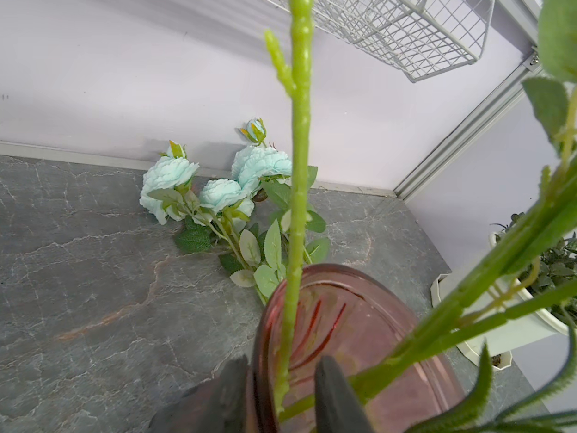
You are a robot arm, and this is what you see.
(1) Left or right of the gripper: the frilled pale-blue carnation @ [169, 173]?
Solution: Left
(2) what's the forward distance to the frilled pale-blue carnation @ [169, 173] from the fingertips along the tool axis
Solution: ~253mm
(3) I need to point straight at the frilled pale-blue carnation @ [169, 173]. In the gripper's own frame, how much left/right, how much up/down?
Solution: 112mm to the left, 41mm down
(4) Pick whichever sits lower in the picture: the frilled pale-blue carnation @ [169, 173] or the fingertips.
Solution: The fingertips
